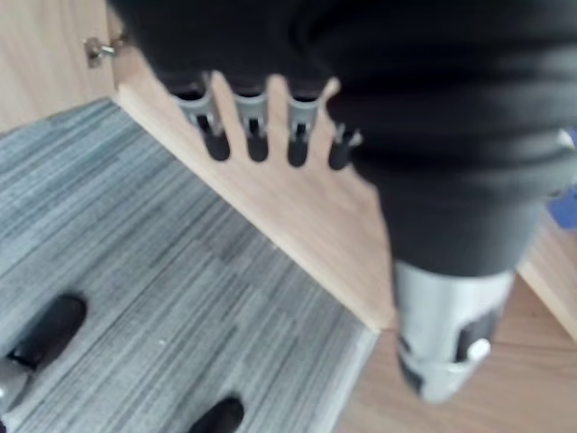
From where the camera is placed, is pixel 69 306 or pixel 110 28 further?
pixel 69 306

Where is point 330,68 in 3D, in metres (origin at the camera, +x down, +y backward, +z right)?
(-0.029, -0.052, 0.007)

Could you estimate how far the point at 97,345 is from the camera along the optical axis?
47.3cm

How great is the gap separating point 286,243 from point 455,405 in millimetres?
449

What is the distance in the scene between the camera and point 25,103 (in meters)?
0.41

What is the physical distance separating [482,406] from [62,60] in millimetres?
848

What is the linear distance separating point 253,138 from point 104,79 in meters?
0.51

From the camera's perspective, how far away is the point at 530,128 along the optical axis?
4.1cm

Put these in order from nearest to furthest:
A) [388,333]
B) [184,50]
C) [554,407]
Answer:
[184,50]
[554,407]
[388,333]

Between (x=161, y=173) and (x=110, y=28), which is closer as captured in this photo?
(x=110, y=28)

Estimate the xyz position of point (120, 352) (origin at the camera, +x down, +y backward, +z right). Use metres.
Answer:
(0.232, -0.485, -0.309)

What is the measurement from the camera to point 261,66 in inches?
2.41

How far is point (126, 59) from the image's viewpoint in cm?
48.0

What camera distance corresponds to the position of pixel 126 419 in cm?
46.7

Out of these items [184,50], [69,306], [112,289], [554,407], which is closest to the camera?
[184,50]

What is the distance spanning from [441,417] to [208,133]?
62.0cm

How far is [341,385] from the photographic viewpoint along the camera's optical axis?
26.57 inches

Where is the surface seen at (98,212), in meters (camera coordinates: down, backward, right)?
(-0.017, -0.519, -0.371)

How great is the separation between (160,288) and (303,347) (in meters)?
0.35

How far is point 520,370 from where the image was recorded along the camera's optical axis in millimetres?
438

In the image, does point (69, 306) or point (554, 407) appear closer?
point (554, 407)

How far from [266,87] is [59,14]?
1.374 feet

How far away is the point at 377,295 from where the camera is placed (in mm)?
718
